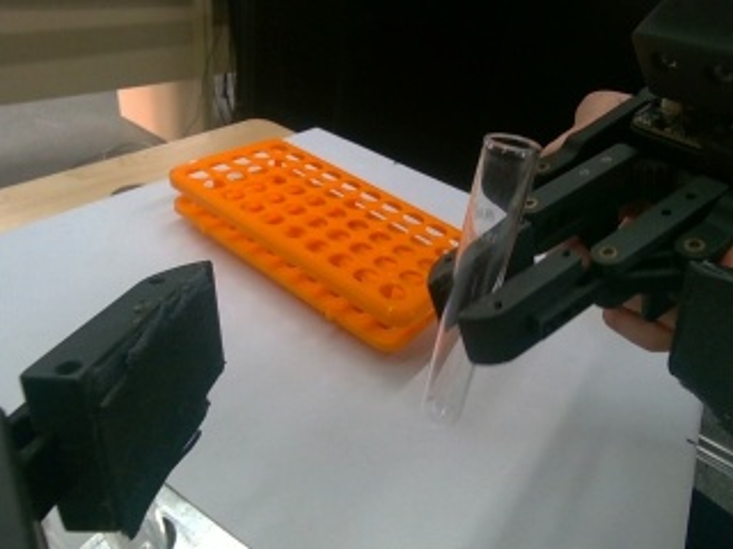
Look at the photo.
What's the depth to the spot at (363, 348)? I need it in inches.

Estimated at 13.6 inches.

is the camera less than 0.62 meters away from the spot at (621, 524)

yep

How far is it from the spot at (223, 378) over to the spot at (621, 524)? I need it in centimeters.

Around 24.4 centimeters, point to point.

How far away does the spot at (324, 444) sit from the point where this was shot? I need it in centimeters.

About 28.3 centimeters from the camera.

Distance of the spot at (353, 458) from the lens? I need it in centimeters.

Roughly 27.8 centimeters.

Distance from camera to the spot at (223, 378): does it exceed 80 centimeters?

nope

